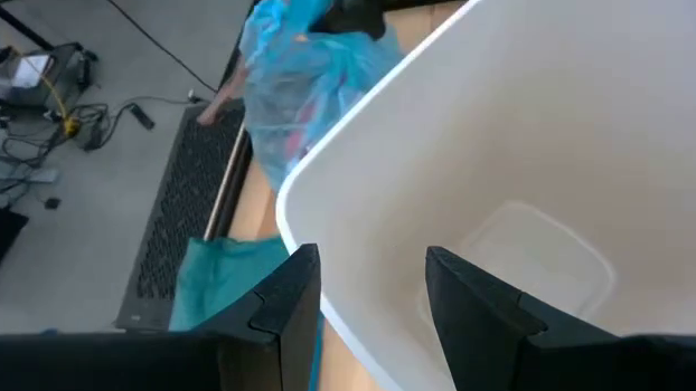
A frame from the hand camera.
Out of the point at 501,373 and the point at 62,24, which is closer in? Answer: the point at 501,373
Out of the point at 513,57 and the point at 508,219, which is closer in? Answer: the point at 513,57
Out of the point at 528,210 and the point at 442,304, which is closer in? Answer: the point at 442,304
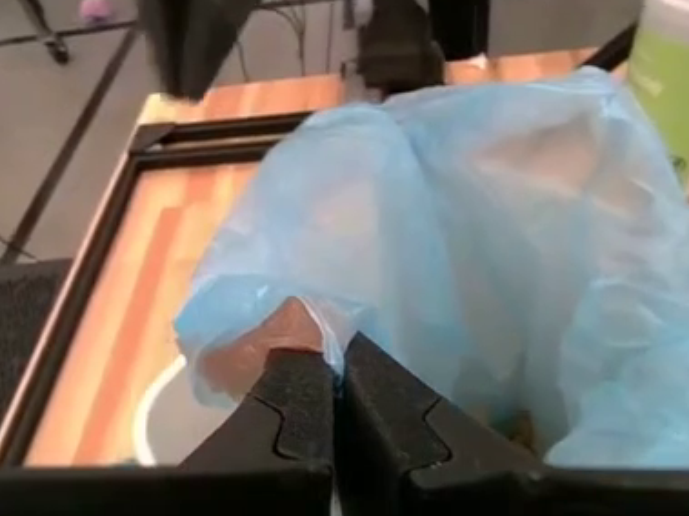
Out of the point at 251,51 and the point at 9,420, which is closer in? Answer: the point at 9,420
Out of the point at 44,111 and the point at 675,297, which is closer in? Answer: the point at 675,297
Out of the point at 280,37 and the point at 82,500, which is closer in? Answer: the point at 82,500
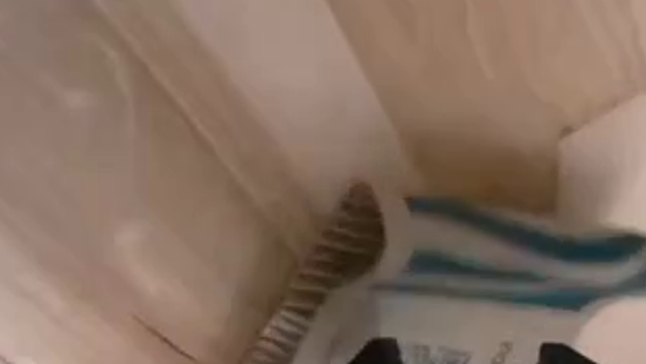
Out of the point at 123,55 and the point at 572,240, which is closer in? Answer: the point at 123,55
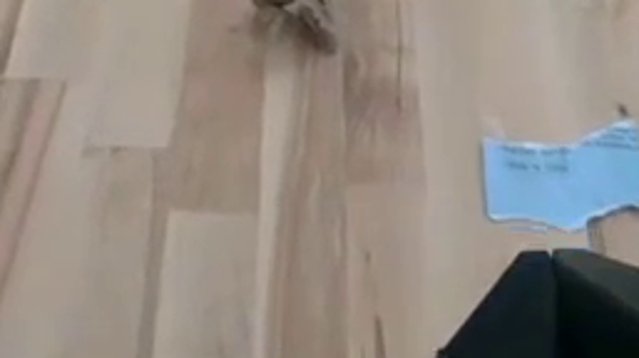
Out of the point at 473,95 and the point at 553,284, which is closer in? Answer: the point at 553,284
